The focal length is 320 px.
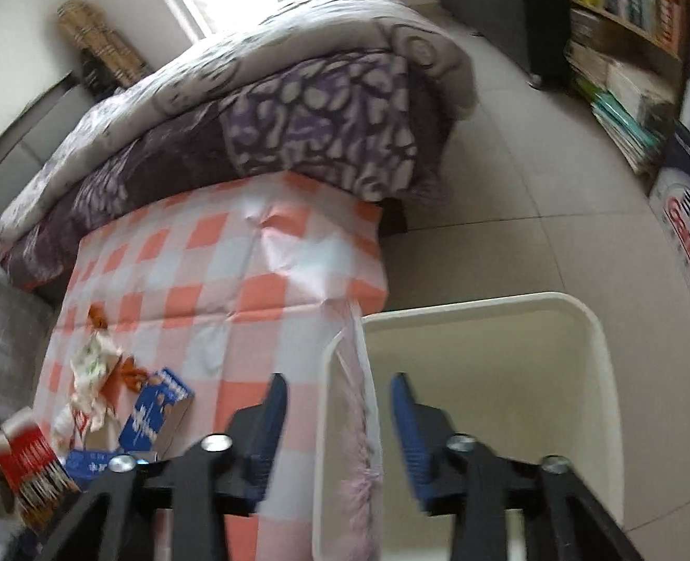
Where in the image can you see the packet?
(25,458)

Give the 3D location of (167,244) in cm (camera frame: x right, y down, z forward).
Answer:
(-25.7, -5.6, 41.5)

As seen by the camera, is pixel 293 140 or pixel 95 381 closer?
pixel 95 381

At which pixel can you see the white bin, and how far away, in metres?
(596,359), 0.181 metres

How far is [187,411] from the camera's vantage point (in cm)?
26.3

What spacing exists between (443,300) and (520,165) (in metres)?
0.41

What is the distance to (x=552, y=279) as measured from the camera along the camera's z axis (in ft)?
1.58

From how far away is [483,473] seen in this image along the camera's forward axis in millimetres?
62

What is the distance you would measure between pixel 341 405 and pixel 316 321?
7.5 cm

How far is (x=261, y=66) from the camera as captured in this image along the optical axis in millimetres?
413

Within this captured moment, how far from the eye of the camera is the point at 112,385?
12.43 inches

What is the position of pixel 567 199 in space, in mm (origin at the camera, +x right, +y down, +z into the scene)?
(477, -183, 556)

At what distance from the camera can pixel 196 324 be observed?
315 millimetres

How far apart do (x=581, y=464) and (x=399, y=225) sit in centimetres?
52.4

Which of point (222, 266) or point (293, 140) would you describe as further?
point (293, 140)

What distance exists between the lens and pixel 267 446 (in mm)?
79

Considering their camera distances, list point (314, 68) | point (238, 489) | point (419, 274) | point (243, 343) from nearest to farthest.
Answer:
1. point (238, 489)
2. point (243, 343)
3. point (314, 68)
4. point (419, 274)

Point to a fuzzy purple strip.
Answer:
(362, 464)

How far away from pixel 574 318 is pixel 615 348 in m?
0.32

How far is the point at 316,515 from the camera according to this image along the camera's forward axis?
0.596 feet
